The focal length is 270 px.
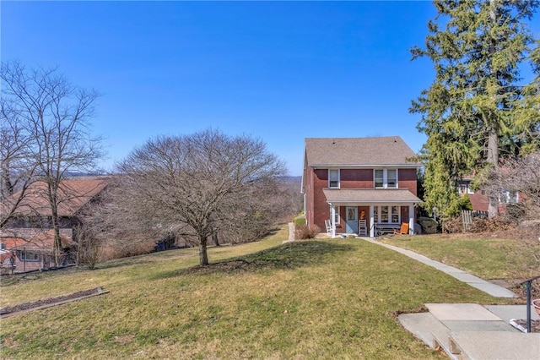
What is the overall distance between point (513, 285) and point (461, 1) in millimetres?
18353

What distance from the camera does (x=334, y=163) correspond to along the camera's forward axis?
20375 millimetres

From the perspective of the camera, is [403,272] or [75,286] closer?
[403,272]

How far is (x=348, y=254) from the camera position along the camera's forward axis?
11102 millimetres

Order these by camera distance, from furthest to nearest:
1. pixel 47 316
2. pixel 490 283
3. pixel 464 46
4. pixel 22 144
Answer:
1. pixel 464 46
2. pixel 22 144
3. pixel 490 283
4. pixel 47 316

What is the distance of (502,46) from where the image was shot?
16.2m

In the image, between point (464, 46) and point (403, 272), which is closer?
point (403, 272)

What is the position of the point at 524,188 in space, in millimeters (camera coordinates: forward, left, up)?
(6641, -6325, -220)

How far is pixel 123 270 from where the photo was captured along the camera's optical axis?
12875mm

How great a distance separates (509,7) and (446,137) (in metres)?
8.37

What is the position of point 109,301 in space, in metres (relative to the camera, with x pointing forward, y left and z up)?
(7.24, 4.36, -3.28)

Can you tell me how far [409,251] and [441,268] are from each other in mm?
3075

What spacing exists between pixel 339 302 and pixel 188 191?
18.1ft

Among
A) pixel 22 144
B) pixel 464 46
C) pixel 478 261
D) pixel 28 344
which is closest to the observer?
pixel 28 344

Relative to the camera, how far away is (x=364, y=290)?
706cm

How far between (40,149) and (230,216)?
1234 cm

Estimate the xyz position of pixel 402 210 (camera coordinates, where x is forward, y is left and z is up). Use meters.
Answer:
(19.66, -9.72, -2.20)

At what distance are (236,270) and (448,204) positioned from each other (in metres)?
15.3

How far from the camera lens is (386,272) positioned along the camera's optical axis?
28.1 feet

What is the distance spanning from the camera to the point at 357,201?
707 inches

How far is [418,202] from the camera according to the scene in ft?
58.2

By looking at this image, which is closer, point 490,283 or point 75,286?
point 490,283

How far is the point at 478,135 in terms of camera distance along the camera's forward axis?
17.6 meters
